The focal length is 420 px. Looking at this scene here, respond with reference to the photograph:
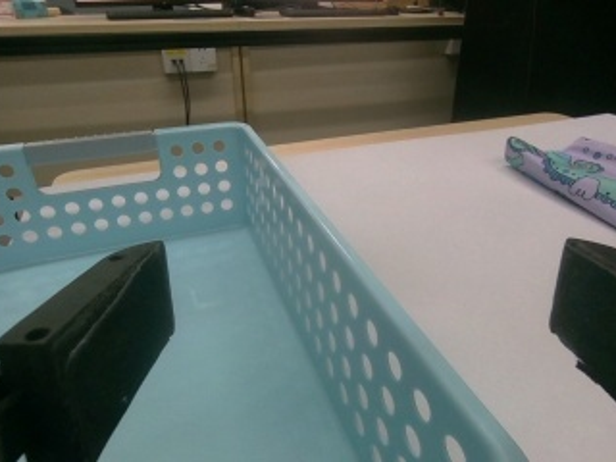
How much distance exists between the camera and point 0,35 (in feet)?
3.209

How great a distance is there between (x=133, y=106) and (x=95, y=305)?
1.466m

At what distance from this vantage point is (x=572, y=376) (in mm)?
210

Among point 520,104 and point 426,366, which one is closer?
point 426,366

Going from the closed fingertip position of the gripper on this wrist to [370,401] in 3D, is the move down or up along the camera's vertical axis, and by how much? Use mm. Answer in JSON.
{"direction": "down", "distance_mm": 55}

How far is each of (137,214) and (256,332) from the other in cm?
13.9

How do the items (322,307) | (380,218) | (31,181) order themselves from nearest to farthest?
(322,307), (31,181), (380,218)

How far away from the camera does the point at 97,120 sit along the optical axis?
134.9 cm

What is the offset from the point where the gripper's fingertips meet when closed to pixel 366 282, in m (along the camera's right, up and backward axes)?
(0.007, -0.010, -0.028)

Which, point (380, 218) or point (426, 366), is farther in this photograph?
point (380, 218)

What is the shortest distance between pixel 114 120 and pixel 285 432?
1.407 metres

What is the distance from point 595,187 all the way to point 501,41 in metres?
1.184

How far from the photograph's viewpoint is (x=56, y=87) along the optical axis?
1267 millimetres

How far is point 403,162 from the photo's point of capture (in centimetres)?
46.4

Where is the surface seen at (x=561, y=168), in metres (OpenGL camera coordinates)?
(0.238, 0.059, -0.385)

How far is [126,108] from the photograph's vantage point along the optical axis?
136.6 cm

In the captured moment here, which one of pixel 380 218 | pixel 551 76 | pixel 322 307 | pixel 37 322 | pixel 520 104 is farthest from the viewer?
pixel 520 104

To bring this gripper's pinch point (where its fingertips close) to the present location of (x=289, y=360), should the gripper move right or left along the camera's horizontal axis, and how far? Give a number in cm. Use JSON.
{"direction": "left", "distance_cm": 2.2}

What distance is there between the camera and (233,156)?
31.4 cm

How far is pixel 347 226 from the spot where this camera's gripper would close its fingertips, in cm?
23.3

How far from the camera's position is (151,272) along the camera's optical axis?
8.9 cm

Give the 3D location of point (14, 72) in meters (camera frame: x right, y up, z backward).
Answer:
(-0.841, 0.456, -1.211)

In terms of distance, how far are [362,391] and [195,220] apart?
21.2 centimetres

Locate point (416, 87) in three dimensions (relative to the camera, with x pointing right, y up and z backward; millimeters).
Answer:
(463, 611, -1762)

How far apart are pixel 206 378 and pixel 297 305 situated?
5.9cm

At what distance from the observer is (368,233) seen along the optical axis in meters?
0.334

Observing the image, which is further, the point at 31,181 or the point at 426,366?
the point at 31,181
